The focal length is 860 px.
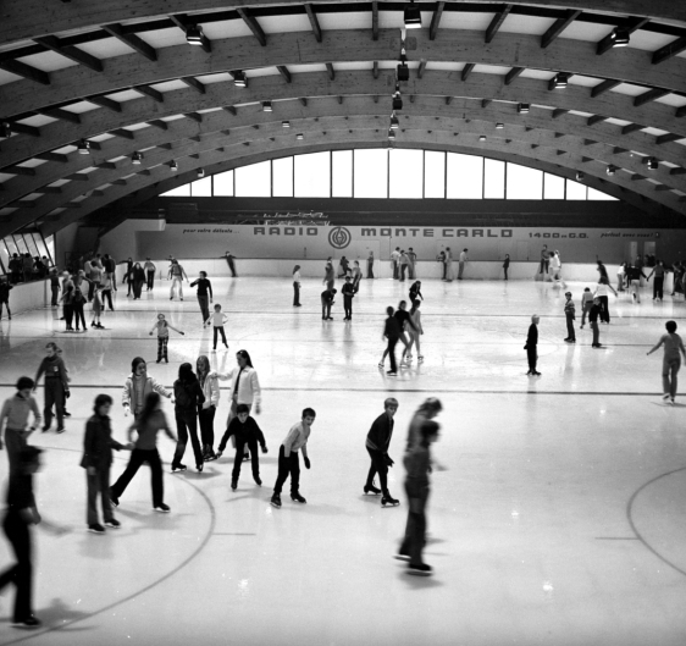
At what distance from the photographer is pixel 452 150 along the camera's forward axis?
158ft

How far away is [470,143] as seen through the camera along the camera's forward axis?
41.9m

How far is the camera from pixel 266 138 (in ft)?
130

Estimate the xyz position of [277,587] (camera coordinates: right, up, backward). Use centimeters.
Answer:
(-54, -221, -712)

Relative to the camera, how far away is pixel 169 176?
44.5 metres

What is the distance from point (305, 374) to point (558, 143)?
2438cm

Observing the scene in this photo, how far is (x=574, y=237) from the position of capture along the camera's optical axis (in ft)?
160

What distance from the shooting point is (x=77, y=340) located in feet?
72.8

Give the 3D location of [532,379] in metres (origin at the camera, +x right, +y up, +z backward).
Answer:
(3.80, -1.12, -17.17)

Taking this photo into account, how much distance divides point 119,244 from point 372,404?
119ft

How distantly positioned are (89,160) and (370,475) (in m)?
26.1

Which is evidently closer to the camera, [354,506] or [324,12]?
[354,506]

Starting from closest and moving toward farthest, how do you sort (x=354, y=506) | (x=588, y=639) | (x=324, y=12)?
(x=588, y=639) → (x=354, y=506) → (x=324, y=12)

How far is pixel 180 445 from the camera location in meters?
10.3

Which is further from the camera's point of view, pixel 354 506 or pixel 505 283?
pixel 505 283

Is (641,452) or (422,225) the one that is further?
(422,225)

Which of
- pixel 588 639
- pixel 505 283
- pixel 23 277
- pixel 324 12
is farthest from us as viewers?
pixel 505 283

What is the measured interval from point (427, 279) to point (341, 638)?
39.6 metres

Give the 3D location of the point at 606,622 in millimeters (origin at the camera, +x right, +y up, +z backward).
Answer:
(2026, -2303, -6613)

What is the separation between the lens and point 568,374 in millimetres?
17785

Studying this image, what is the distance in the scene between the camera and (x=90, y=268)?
30.7m

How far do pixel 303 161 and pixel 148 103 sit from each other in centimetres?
2262

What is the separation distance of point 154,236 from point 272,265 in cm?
779
